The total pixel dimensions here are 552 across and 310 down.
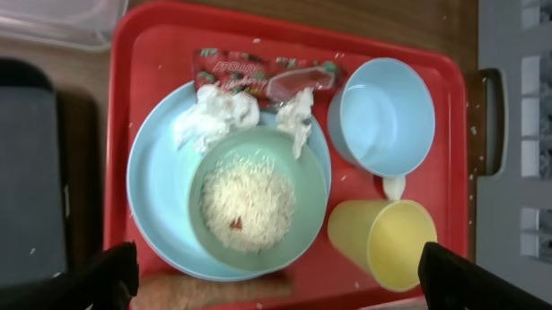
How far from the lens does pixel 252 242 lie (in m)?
0.265

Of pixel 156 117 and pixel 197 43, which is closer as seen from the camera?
pixel 156 117

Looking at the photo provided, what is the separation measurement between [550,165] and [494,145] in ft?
0.231

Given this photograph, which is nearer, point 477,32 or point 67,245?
point 67,245

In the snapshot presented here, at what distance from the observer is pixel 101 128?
0.246 metres

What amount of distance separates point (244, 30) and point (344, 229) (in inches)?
8.53

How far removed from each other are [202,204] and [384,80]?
233 mm

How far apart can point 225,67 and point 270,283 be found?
203 mm

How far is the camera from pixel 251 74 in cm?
25.2

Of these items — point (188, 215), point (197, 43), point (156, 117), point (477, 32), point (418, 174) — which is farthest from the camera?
point (477, 32)

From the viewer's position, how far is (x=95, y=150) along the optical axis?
24.4 centimetres

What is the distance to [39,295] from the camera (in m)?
0.062

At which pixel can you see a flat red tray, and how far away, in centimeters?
(150, 46), 25.8 centimeters

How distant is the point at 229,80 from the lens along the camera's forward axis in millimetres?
254

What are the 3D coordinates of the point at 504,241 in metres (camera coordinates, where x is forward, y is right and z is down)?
(0.375, 0.301, 0.114)

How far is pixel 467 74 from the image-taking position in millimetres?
401

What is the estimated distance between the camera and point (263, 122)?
0.289m

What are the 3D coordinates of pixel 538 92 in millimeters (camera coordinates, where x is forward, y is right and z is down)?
(345, 319, -76)
